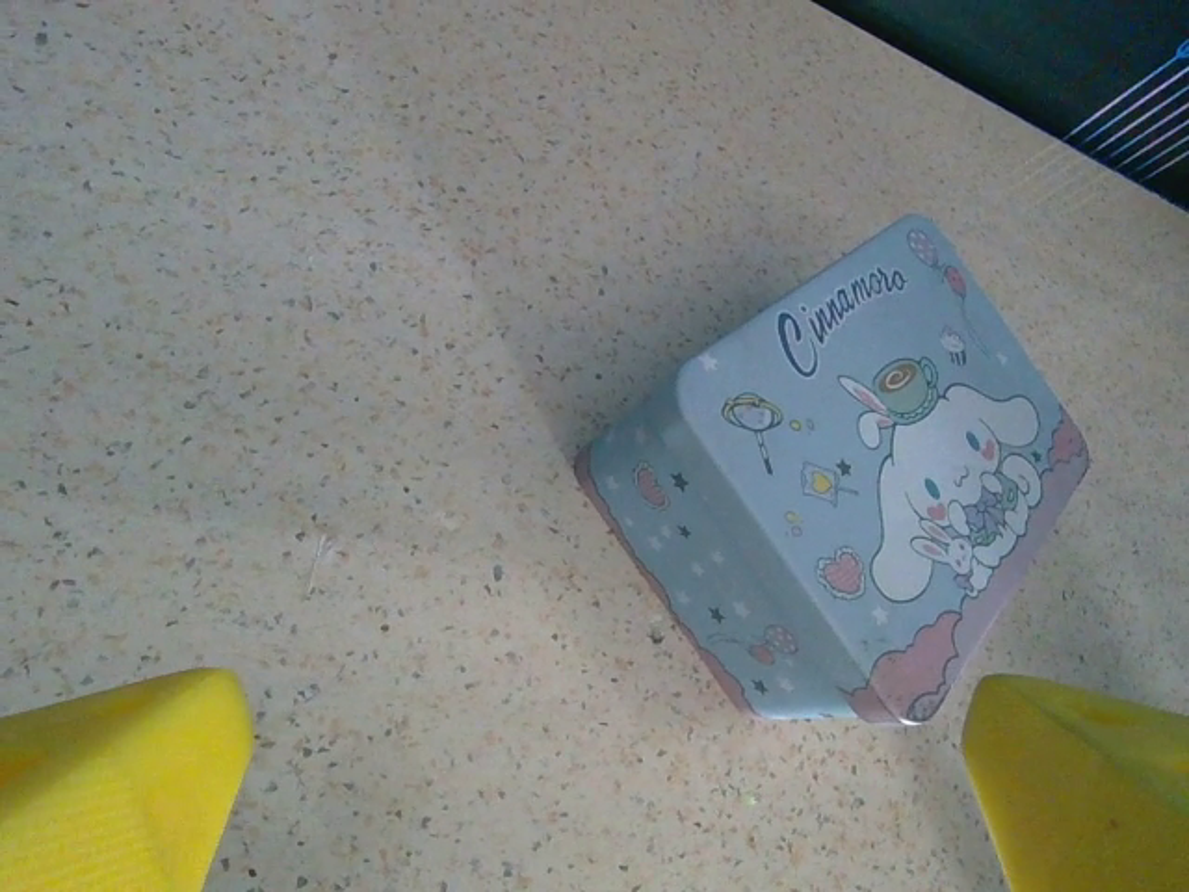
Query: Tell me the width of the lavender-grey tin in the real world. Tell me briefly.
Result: Maybe 12.6cm.
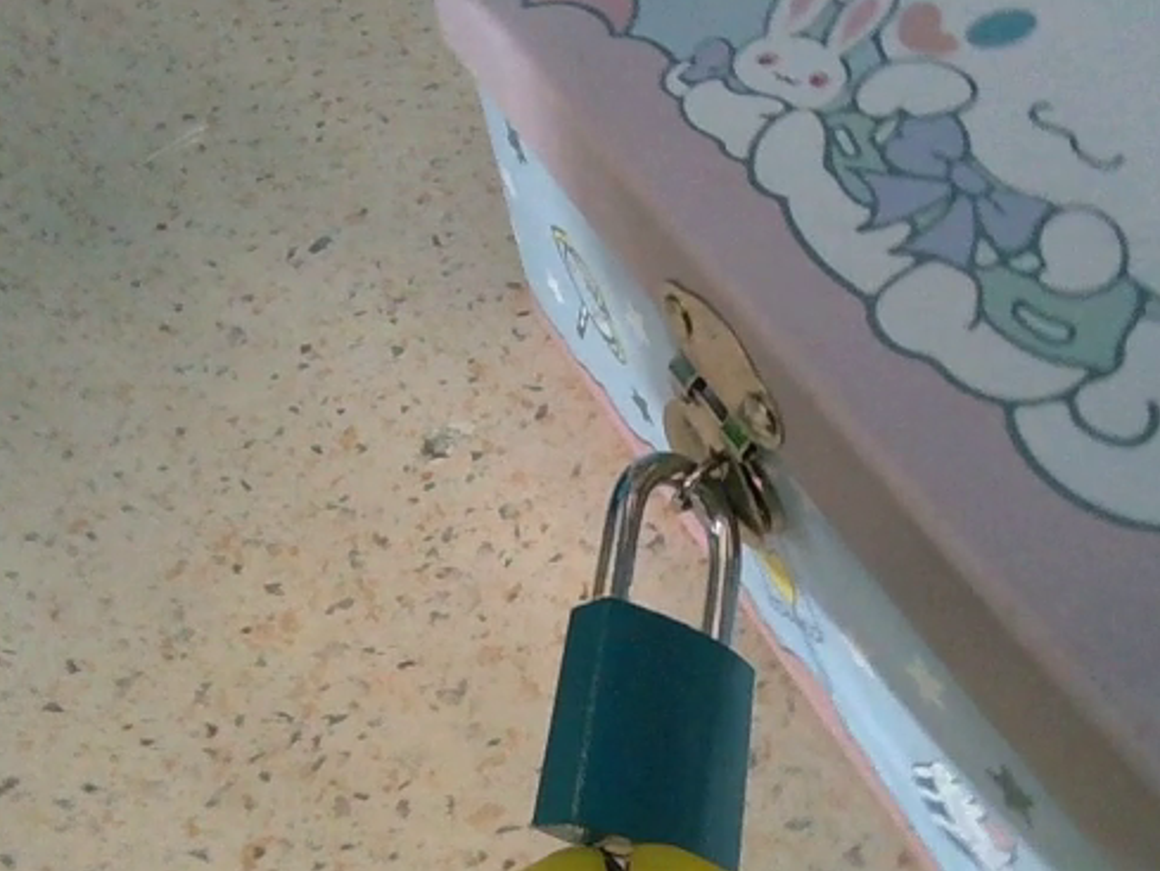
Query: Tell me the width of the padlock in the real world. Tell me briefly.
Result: Maybe 2.1cm.
